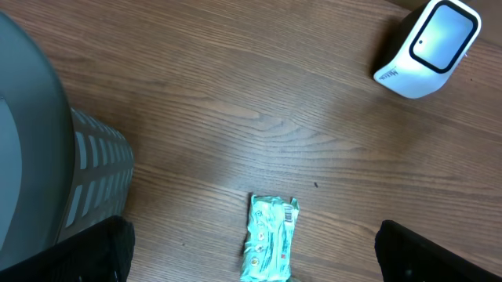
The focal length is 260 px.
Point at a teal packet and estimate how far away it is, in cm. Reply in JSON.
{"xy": [272, 212], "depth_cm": 37.1}
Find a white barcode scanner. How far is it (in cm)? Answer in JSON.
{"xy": [438, 31], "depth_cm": 35.6}
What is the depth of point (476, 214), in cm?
45.2
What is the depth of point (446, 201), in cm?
44.4
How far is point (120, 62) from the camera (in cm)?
36.8
